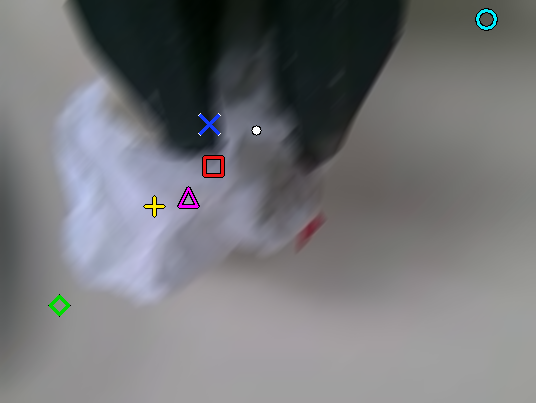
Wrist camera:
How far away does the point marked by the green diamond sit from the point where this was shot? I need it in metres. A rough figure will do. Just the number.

0.16

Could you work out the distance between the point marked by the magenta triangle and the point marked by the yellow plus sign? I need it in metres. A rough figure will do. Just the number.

0.01

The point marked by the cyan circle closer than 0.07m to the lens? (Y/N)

N

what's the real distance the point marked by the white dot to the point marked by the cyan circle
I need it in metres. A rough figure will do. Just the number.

0.05

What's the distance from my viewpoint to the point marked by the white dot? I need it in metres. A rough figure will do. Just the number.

0.07

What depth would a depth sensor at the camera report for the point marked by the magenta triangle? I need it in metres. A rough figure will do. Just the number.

0.09

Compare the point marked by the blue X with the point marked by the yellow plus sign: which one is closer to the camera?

point marked by the blue X

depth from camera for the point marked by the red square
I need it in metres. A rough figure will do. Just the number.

0.08

